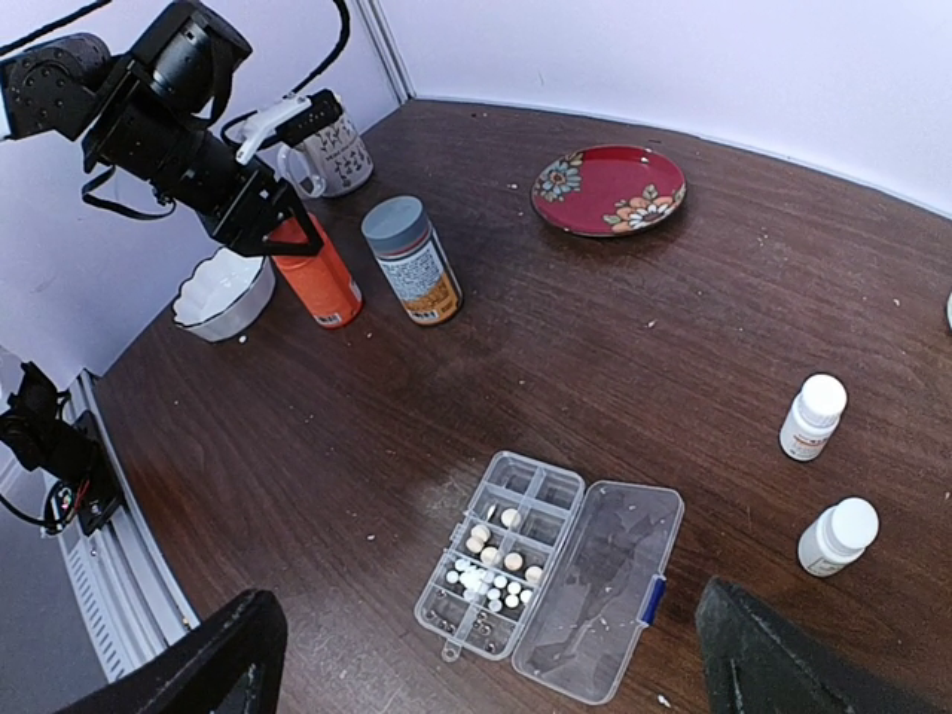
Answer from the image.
If every pixel's y were replaced by height minus y, which side would the small orange bottle at (322, 281) land on, left or right?
=> Left
Turn this photo upside down. Is the small orange bottle at (322, 281) then to the right or left of the gripper?
=> Right
